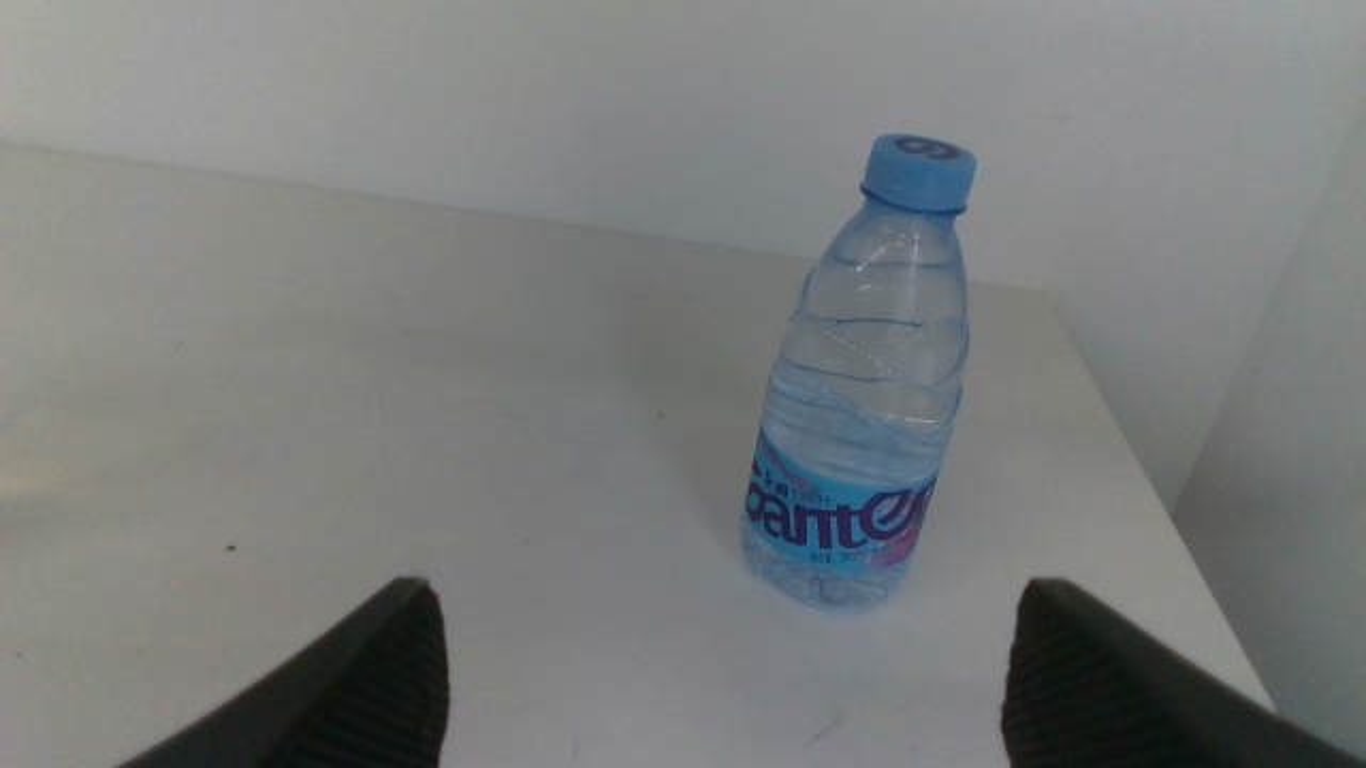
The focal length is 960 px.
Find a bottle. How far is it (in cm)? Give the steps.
Pixel: (865, 376)
Edge pixels: (782, 350), (958, 394)
Size in pixels = √((958 − 782)² + (394 − 350)²) = 181 px
True size ≈ 5.8 cm
Distance = focal length × true size / size in pixels = 960 × 5.8 / 181 = 30.8 cm
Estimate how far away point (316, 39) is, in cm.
58.2
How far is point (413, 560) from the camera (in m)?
0.345
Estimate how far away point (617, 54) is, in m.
0.575
